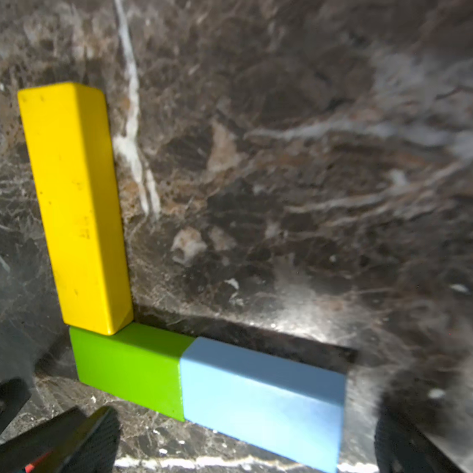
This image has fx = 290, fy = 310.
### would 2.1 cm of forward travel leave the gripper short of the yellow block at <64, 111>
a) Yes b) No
a

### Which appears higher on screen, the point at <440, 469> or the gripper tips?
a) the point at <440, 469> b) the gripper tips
b

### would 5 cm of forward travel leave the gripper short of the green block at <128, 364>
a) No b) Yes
a

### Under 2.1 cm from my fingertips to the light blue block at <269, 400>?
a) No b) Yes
b

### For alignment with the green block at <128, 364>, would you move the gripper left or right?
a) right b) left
b

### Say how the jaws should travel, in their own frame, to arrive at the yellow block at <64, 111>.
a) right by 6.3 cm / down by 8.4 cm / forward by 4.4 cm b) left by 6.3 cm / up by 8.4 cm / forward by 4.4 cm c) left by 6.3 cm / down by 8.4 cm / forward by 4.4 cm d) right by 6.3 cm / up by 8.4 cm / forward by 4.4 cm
b

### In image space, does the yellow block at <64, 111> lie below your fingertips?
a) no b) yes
a

